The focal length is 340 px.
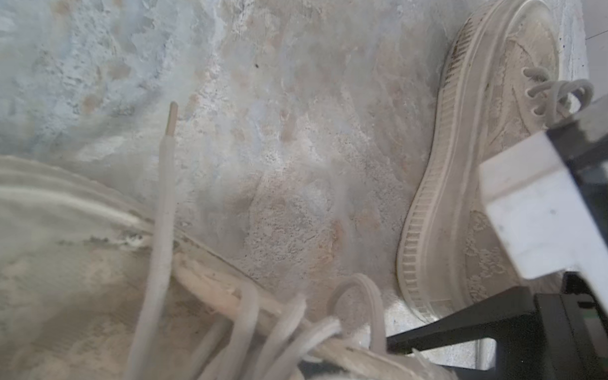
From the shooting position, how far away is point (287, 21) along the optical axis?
187 mm

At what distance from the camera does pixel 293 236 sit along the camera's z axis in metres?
0.171

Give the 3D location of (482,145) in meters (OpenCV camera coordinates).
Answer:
(0.112, -0.025, 0.216)

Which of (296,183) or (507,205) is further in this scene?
(296,183)

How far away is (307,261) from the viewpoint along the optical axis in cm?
17.5

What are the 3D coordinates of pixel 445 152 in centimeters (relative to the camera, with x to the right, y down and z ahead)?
(9.6, -2.2, 23.2)

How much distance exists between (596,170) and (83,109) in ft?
0.518

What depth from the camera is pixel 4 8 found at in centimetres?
11.7

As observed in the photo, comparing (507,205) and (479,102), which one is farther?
(479,102)

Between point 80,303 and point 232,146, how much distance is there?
8.4 cm

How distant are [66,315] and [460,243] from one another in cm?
19.2

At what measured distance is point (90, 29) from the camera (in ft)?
0.430

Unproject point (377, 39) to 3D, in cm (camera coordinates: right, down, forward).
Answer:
(4.7, -8.8, 22.8)

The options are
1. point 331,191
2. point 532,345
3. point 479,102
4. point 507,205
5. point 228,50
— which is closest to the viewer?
point 507,205

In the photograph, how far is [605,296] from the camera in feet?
0.275

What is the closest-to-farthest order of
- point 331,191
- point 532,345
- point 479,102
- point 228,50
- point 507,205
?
point 507,205 < point 532,345 < point 228,50 < point 331,191 < point 479,102

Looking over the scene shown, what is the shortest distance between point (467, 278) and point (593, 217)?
11.4cm

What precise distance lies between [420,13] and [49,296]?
27.1cm

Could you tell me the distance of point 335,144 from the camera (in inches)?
7.72

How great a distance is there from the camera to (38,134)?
0.381ft

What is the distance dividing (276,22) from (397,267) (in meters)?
0.150

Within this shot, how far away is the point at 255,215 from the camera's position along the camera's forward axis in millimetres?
160
